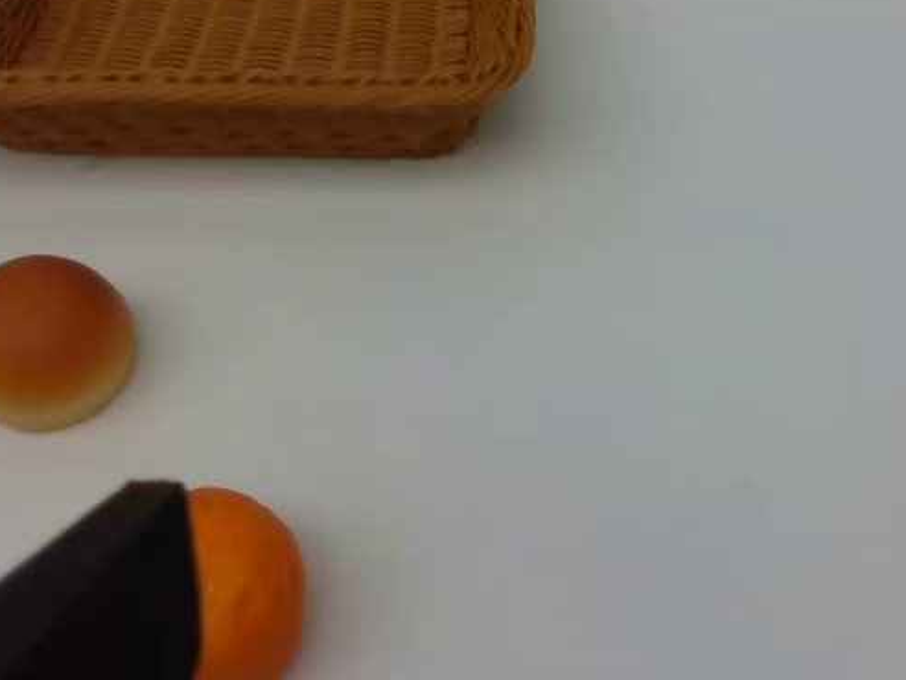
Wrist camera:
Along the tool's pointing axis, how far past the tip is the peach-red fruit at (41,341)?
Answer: 27.6 cm
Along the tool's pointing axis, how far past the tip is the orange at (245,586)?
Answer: 18.0 cm
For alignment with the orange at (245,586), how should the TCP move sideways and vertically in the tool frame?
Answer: left: 8.7 cm / down: 15.5 cm
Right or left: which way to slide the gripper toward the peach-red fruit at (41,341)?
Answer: left
